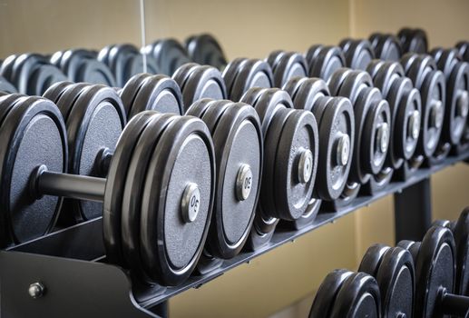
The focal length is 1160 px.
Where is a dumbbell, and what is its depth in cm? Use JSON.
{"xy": [231, 176], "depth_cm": 159.3}
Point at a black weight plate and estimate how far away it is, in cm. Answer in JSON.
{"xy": [170, 202], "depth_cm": 144.9}
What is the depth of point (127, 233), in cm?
143.9
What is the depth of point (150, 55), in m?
2.38
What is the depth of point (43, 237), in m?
1.54
